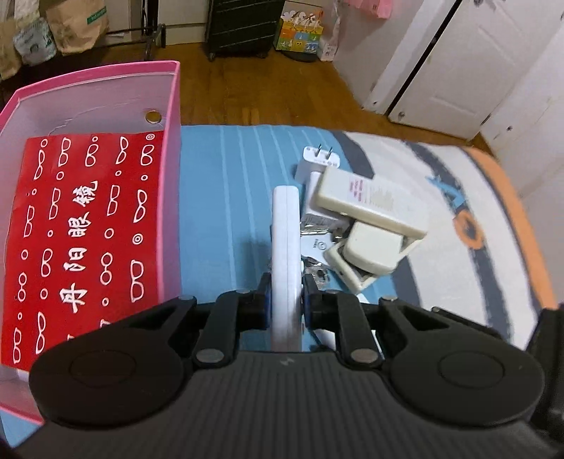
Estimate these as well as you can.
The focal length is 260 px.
Let me know whether the round metal snap located at <153, 116> is farther from the camera than 60 centimetres. True or false?
Answer:
false
Let me know the depth of the white remote located at <286, 232>. No need to be exact. Spell it out.
Answer:
fourteen centimetres
depth from camera for the point at <215, 147>
No need to be exact. Spell it out.
Answer:
thirty-one centimetres
Is the red printed sheet located at <84, 240> more than 8 centimetres from where the picture was taken? True or false?
Answer:
true
How far from the point at <492, 303> is the white remote located at <286, 232>? No need to be exact. Spell it out.
Answer:
thirty-five centimetres
